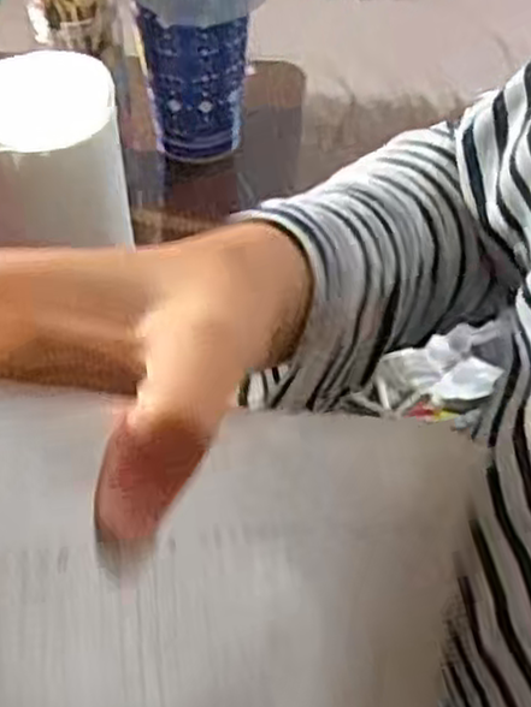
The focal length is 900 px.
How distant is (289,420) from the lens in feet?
0.802

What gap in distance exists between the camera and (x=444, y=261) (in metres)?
0.381

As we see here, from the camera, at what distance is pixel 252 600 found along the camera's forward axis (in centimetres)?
23.3

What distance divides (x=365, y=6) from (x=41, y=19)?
37.71 inches

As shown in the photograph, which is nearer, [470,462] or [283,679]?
[283,679]

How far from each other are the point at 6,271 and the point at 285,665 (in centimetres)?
12.5

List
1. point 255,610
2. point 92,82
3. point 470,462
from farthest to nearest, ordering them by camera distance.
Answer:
point 92,82 → point 470,462 → point 255,610

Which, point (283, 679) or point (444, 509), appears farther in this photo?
point (444, 509)

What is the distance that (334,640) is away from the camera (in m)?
0.261

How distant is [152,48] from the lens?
0.536 meters

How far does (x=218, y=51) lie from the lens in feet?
1.758

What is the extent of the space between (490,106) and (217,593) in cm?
23.8

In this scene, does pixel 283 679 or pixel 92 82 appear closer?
pixel 283 679

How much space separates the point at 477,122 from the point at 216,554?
0.230 metres

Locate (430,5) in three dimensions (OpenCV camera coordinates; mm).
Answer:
(253, -536, 1361)

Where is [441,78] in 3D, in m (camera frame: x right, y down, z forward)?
(0.233, -0.366, 1.187)

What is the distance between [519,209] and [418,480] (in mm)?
136

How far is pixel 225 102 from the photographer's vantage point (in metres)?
0.573

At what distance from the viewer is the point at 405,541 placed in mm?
281

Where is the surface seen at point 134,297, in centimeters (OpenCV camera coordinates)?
(-3.4, -1.4, 22.8)

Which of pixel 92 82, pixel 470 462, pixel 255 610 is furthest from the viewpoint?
pixel 92 82

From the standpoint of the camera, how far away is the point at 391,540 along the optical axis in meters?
0.277

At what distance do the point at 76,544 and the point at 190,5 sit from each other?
1.292ft
